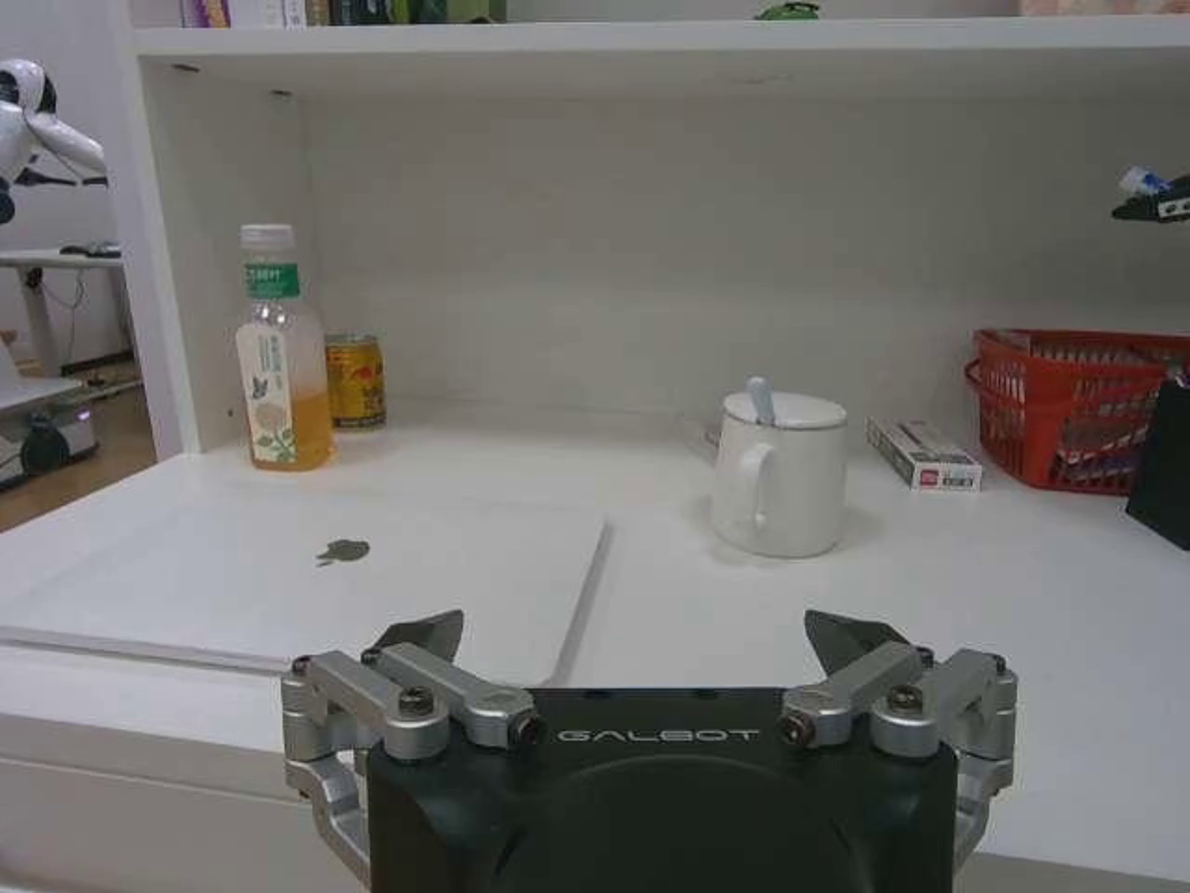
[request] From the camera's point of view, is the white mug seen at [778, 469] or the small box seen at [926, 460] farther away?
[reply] The small box
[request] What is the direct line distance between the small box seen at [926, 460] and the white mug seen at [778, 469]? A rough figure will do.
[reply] About 22 cm
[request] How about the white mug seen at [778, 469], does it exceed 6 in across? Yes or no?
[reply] No
